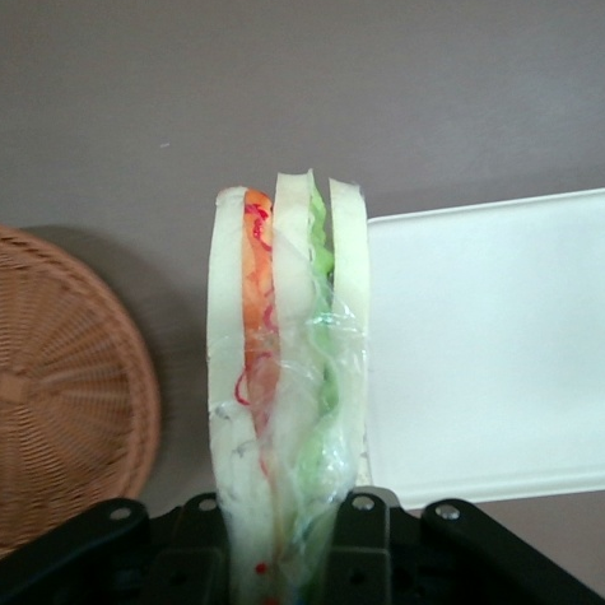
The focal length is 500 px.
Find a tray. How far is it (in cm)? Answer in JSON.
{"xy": [563, 350], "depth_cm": 43.1}
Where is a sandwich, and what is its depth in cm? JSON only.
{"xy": [289, 376], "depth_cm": 12.8}
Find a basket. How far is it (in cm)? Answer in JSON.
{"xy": [22, 389], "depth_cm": 43.6}
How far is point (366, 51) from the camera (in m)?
0.398
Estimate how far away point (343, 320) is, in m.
0.141
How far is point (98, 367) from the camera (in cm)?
43.3
